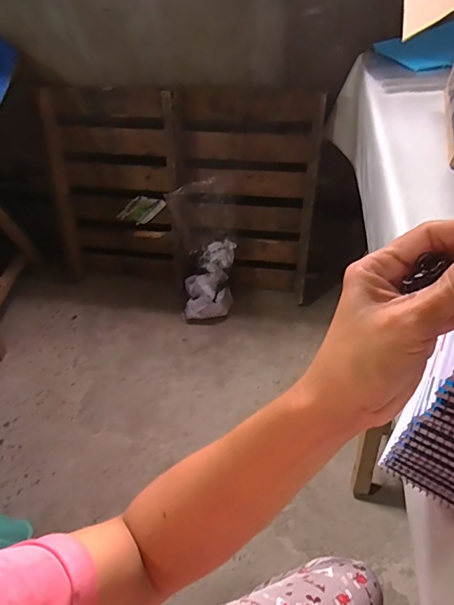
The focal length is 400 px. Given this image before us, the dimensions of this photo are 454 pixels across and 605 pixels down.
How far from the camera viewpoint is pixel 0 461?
121.4cm

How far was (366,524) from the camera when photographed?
1070 mm

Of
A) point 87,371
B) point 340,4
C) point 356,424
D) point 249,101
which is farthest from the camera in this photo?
point 87,371

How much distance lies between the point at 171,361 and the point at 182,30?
1.06 metres

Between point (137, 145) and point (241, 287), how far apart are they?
24.88 inches

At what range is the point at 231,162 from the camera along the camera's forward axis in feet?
4.45

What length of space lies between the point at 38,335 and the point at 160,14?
1.13 metres

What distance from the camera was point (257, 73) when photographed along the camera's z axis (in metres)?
1.31

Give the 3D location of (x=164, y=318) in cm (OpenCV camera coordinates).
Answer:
(-23.7, 5.9, 152.1)

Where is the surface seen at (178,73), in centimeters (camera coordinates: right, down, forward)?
(-15.9, -74.9, 131.4)

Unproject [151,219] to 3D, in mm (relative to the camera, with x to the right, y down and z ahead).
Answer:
(-289, -317, 1543)

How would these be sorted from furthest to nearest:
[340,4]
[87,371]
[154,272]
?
[154,272] > [87,371] > [340,4]

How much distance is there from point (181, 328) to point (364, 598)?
1.09 meters

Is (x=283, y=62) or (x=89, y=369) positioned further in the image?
(x=89, y=369)

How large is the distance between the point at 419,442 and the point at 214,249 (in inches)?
46.88

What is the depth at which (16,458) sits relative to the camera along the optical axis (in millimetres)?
1221

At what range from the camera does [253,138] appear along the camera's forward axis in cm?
130.6

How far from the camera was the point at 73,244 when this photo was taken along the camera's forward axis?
1.61 meters

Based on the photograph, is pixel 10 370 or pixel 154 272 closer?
pixel 10 370

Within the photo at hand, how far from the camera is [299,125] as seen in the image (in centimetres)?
124.5

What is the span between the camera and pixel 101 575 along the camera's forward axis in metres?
0.25

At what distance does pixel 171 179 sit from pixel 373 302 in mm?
1301

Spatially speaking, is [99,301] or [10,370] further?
[99,301]
